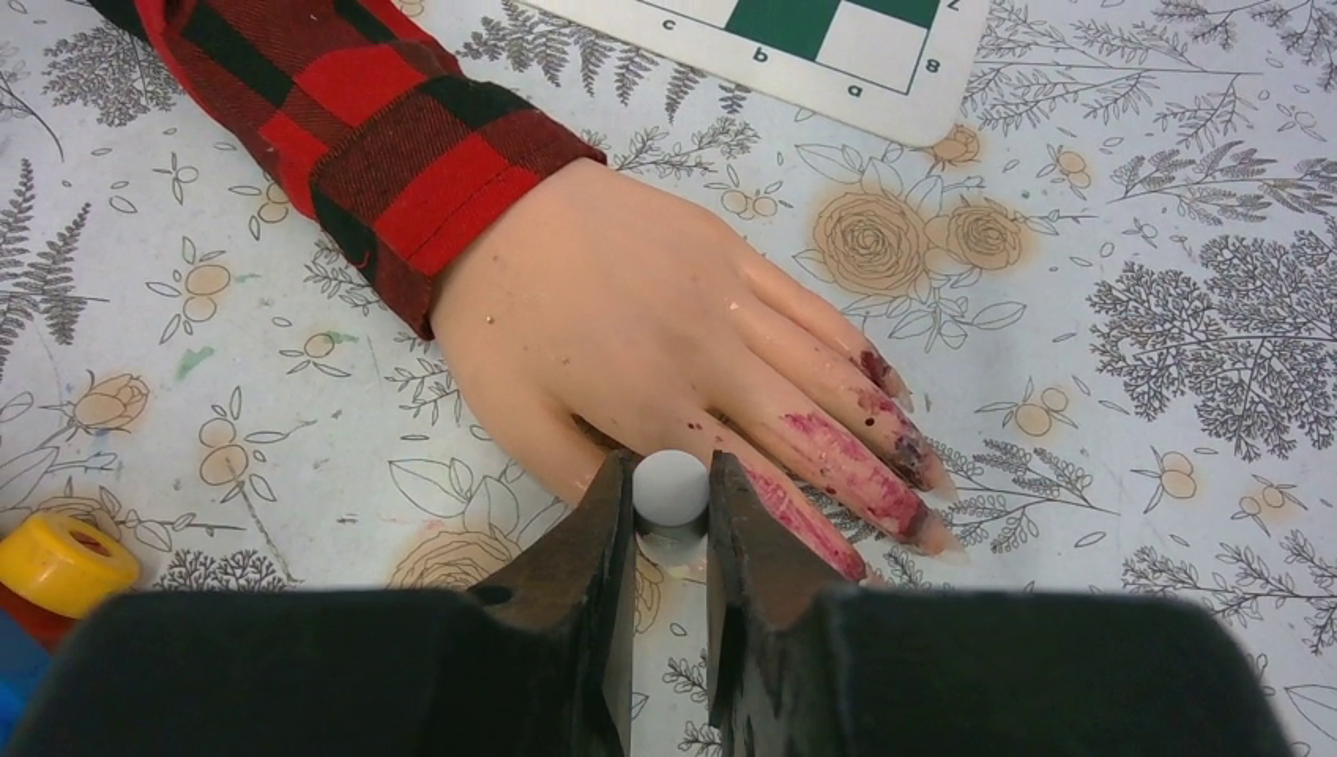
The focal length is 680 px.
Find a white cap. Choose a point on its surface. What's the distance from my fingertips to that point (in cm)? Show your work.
Where the fingertips would meet: at (671, 470), depth ≈ 14.9 cm
White cap: at (670, 480), depth ≈ 12.9 cm
Ahead = object depth - fingertip depth = 12.9 - 14.9 = -2.0 cm
Right of the fingertips ≈ 0.0 cm
Down from the fingertips ≈ -0.1 cm
Distance = √(ahead² + right² + down²) = √((-2.0)² + 0.0² + (-0.1)²) = 2.0 cm
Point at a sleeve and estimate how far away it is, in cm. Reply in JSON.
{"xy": [401, 149], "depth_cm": 17.1}
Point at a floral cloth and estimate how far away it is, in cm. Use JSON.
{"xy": [1079, 261], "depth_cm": 23.6}
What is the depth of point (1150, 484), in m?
0.21
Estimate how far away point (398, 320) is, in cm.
21.0
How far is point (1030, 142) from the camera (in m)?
0.25
